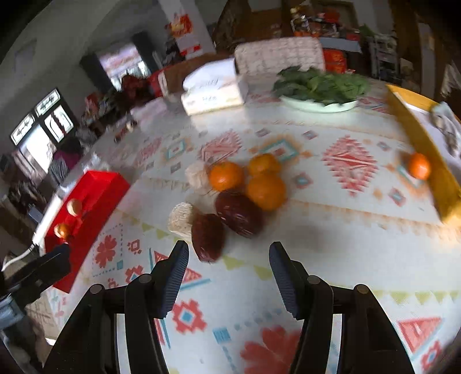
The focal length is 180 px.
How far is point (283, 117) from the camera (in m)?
0.263
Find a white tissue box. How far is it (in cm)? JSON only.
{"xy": [215, 95], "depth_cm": 32.8}
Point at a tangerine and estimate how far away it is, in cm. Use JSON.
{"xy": [226, 174], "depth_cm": 17.4}
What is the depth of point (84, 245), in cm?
20.4
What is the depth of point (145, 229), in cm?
20.0
